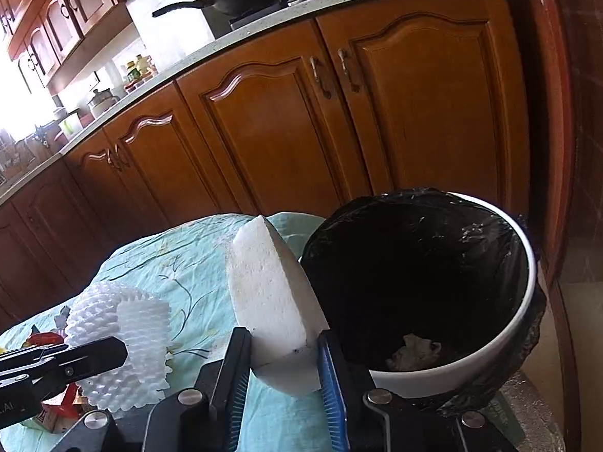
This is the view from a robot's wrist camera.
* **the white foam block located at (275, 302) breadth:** 34 millimeters
